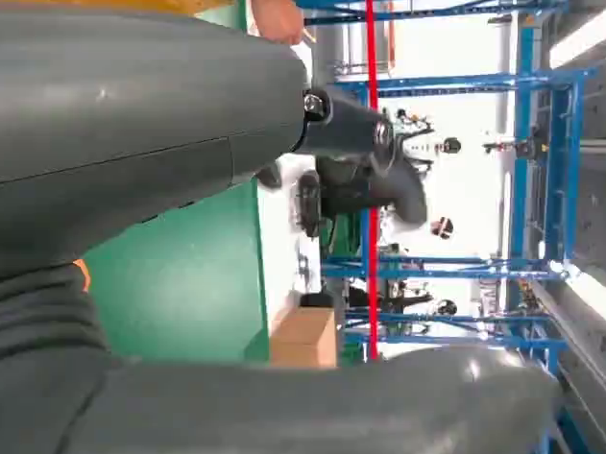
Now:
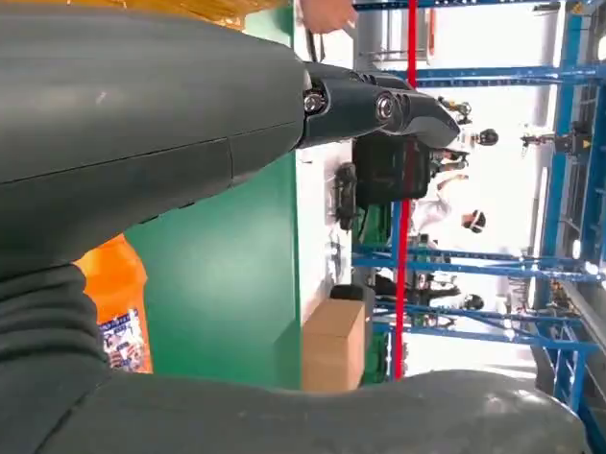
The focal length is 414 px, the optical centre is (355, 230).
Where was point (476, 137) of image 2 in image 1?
[440, 146]
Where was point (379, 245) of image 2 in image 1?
[350, 255]
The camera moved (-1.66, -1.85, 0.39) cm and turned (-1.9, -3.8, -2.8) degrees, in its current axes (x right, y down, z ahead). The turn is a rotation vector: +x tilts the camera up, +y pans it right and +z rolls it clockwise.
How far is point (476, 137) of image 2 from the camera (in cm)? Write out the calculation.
Match in image 1: (440, 146)
Lens distortion: small
Corrected for the turn = (440, 146) rotated by (1.9, 3.8, 2.8) degrees = (474, 135)
Shift in x = 474 - 476 = -2 px, too small to triangulate
Estimated depth: about 331.3 cm
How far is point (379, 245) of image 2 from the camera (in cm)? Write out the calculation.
Match in image 1: (350, 255)
Lens distortion: small
Corrected for the turn = (350, 255) rotated by (1.9, 3.8, 2.8) degrees = (377, 242)
Shift in y = 242 - 245 = -3 px, too small to triangulate
Estimated depth: about 249.0 cm
